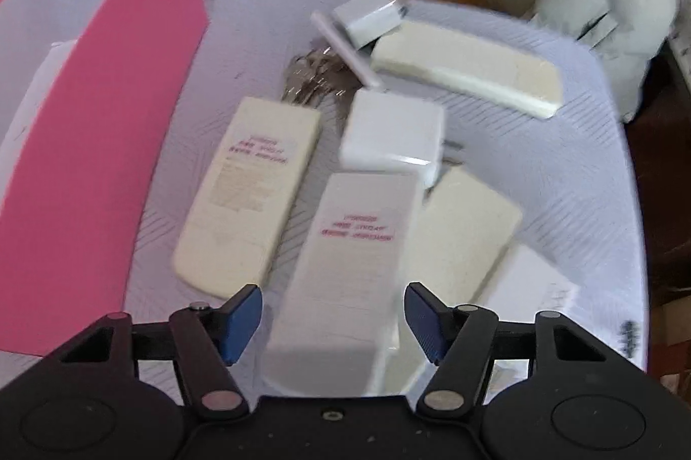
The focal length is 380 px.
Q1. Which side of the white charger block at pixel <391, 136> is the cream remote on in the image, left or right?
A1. Left.

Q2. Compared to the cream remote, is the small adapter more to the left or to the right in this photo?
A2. Right.

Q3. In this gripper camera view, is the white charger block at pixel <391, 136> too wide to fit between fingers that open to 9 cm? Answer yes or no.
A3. No.

